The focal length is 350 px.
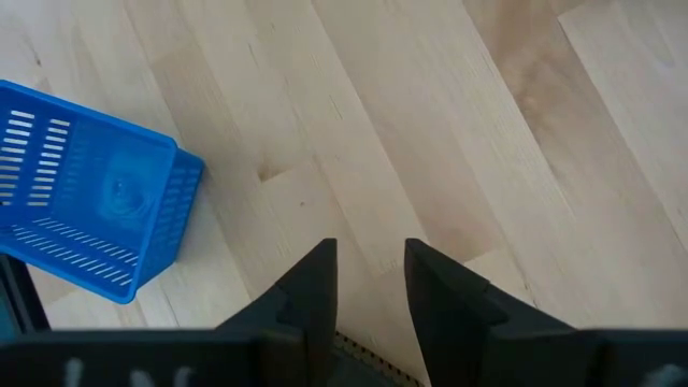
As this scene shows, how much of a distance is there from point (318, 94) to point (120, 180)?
0.604ft

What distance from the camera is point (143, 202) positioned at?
0.289 metres

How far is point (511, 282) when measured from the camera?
0.237 metres

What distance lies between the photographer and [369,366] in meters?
0.248

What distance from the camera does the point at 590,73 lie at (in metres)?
0.230

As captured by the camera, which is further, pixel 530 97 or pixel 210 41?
pixel 210 41

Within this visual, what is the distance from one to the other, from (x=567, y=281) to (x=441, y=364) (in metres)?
0.200

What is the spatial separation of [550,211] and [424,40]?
5.82 inches

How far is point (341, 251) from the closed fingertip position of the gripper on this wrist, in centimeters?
15.1

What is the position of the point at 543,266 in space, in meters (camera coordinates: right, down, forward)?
(0.135, 0.048, 0.233)

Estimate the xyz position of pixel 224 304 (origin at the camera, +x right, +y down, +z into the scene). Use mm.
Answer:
(-94, 87, 274)

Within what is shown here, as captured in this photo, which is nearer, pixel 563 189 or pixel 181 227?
pixel 563 189

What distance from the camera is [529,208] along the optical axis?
0.235m

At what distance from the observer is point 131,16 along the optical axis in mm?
297

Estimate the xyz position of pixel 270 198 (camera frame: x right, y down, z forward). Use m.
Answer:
(-0.056, 0.003, 0.269)

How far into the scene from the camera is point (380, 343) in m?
0.252

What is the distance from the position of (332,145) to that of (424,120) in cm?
6.9

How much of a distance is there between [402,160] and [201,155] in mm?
160

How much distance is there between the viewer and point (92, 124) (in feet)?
0.963

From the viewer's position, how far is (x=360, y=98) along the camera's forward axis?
0.258 meters

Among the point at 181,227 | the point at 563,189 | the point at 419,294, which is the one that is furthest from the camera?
the point at 181,227

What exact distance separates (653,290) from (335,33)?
0.277m

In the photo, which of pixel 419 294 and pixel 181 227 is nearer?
pixel 419 294

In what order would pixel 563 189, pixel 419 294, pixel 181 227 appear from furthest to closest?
1. pixel 181 227
2. pixel 563 189
3. pixel 419 294

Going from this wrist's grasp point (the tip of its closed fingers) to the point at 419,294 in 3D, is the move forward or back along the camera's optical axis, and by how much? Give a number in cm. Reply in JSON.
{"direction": "back", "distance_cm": 2.0}

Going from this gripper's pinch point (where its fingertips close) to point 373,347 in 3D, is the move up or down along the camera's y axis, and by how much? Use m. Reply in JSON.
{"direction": "down", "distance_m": 0.093}

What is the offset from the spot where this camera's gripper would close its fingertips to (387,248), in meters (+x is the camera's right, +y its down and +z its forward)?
(0.021, 0.021, 0.143)
